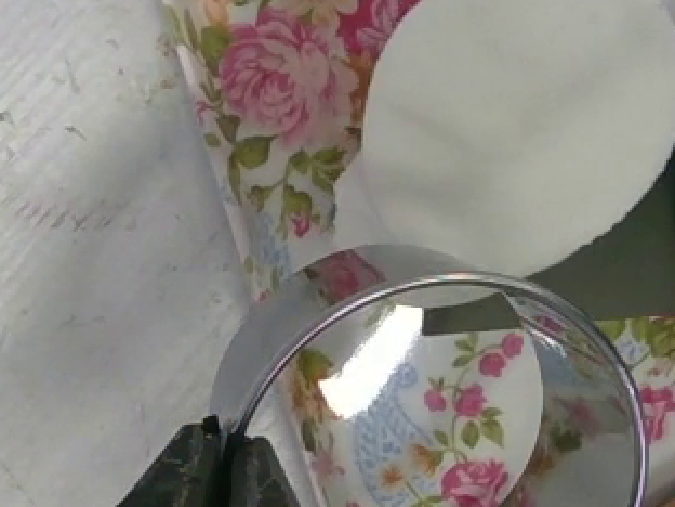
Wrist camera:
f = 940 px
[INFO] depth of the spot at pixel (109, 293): 23.3 cm
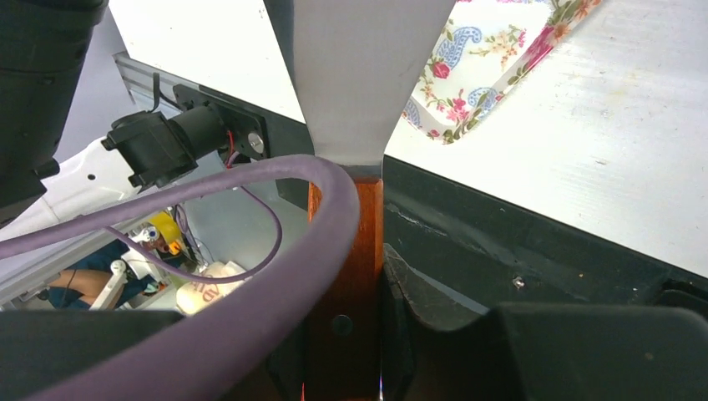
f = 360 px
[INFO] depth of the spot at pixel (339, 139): 11.5 cm
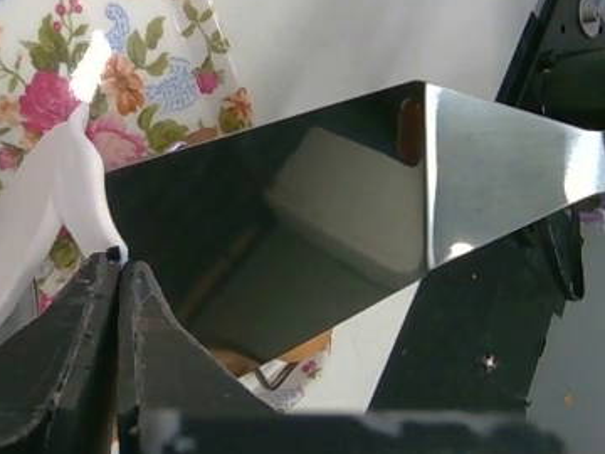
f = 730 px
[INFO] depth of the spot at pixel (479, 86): 47.9 cm
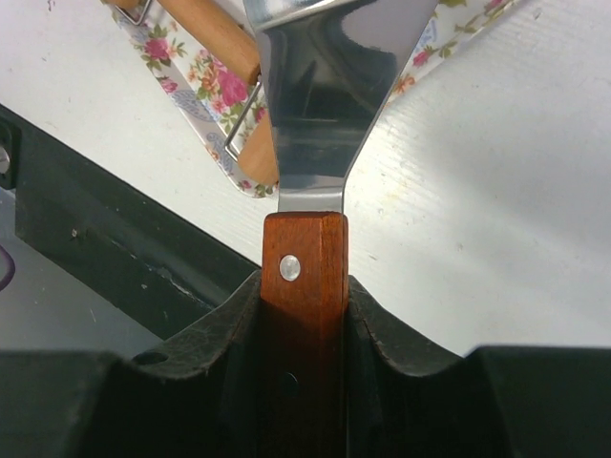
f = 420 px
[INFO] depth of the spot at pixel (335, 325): 10.6 cm
